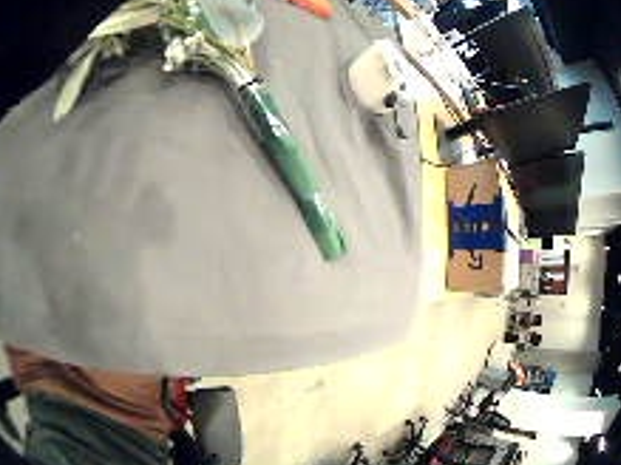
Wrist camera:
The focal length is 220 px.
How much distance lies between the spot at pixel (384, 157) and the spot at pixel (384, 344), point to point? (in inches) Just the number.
12.5
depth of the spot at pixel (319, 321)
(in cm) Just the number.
26.5
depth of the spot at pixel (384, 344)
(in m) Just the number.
0.332
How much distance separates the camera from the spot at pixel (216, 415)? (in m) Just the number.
0.286
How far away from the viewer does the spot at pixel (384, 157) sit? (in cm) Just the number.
36.1
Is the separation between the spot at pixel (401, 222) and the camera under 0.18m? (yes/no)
No
